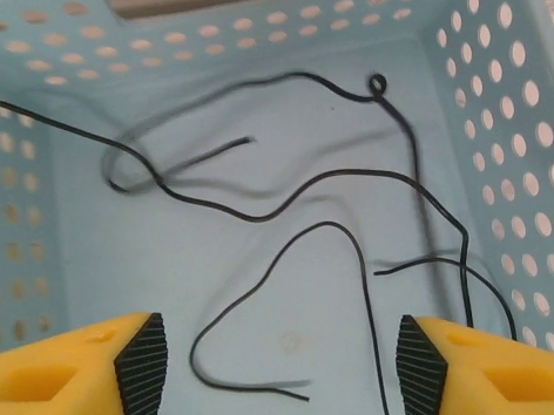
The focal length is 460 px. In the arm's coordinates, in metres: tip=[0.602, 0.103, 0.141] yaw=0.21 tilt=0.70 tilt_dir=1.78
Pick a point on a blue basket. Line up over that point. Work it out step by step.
Blue basket: at (197, 56)
Spot straight below the gripper: (281, 303)
Error right in the image ~ -0.039 m
Error up in the image ~ 0.111 m
Image right, in the arm's axes = (cos(yaw), sin(yaw)) = (cos(0.21), sin(0.21)) = (0.978, 0.208)
Image up, in the arm's axes = (-sin(yaw), cos(yaw)) = (-0.208, 0.978)
Move = error right * image right + error up * image up = -0.039 * (0.978, 0.208) + 0.111 * (-0.208, 0.978) = (-0.061, 0.100) m
Target = tip + move = (0.602, 0.103) + (-0.061, 0.100) = (0.541, 0.203) m
Length of the move = sqrt((-0.061)**2 + 0.100**2) = 0.117 m
Lined up before moving (within 0.02 m)? 0.117 >= 0.02, so no
